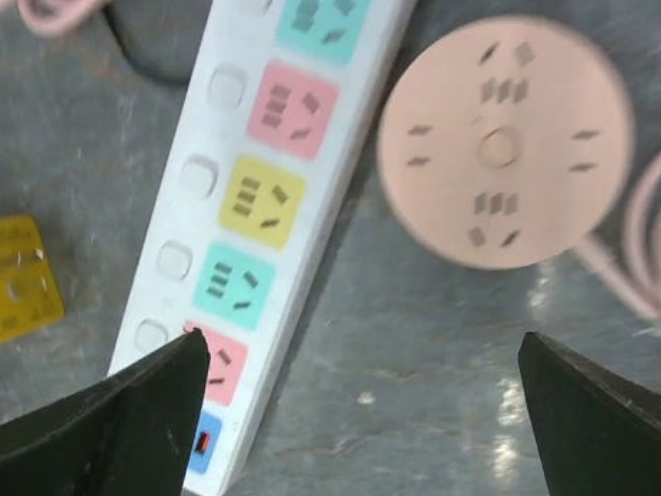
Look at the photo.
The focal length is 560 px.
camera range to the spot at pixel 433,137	23.0 cm
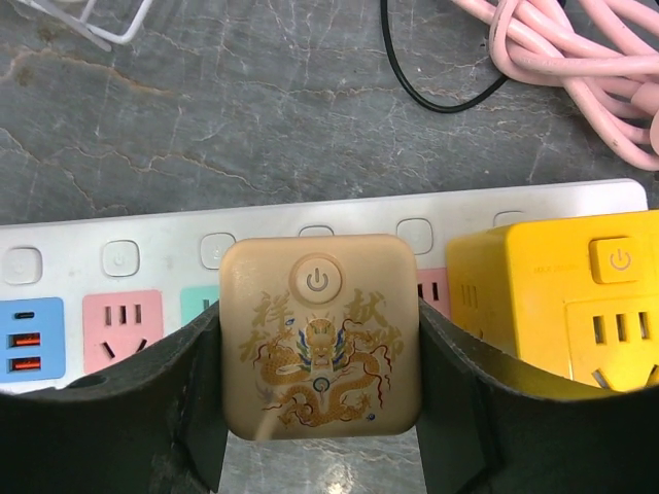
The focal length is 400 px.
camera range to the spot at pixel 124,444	6.3 cm
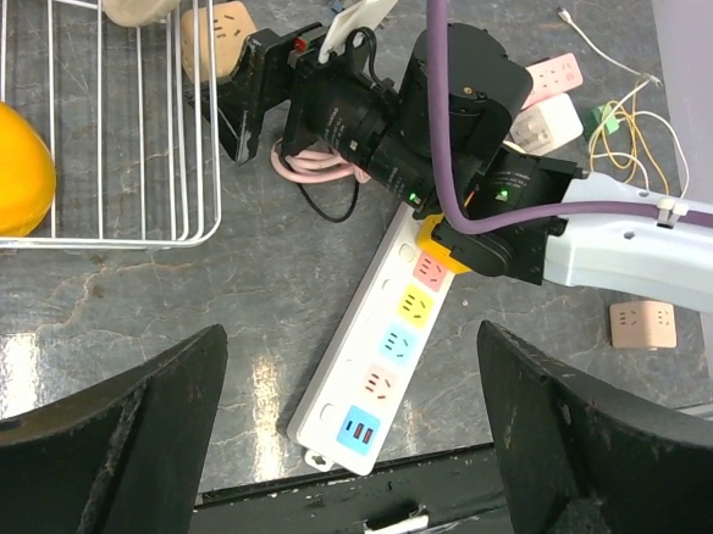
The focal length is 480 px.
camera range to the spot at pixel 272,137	44.9 cm
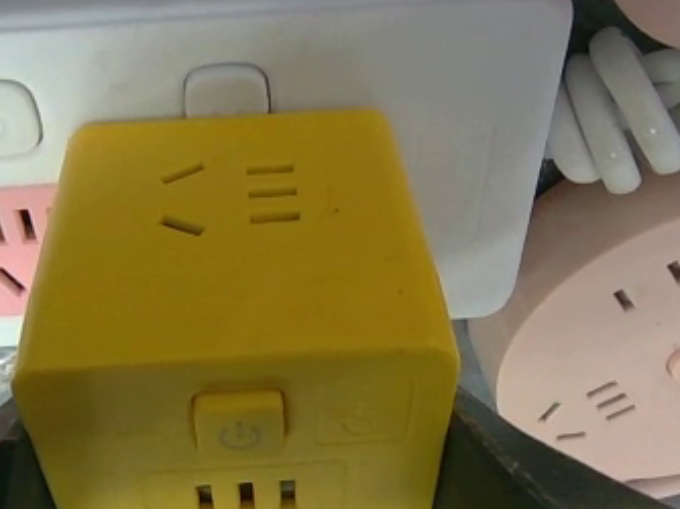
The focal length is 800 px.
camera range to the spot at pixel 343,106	14.5 cm
